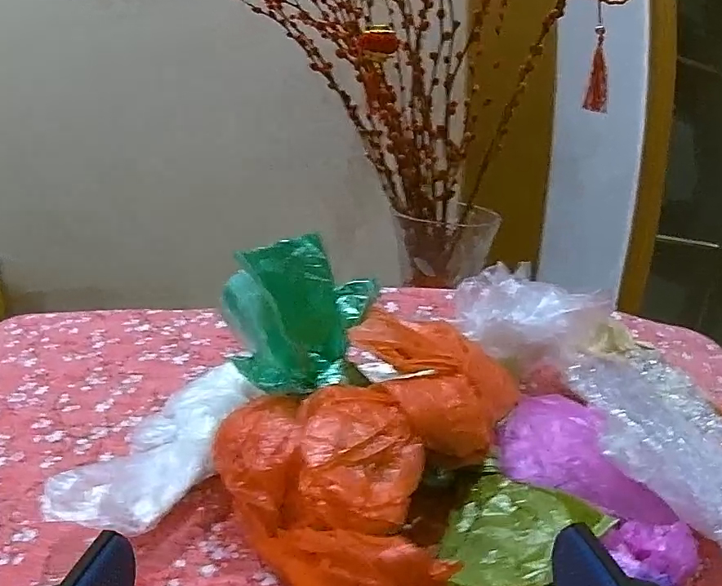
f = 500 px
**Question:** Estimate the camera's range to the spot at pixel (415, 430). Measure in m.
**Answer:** The depth is 0.181 m.

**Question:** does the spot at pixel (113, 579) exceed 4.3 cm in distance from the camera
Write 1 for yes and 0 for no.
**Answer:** 1

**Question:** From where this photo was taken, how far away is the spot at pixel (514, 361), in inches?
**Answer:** The camera is 11.0 in from the spot at pixel (514, 361).

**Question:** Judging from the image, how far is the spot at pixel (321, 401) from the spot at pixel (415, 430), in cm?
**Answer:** The distance is about 3.7 cm.

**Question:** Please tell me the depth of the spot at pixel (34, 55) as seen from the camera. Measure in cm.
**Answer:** Around 75.7 cm.

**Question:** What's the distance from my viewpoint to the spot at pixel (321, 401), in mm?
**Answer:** Estimated at 177 mm.

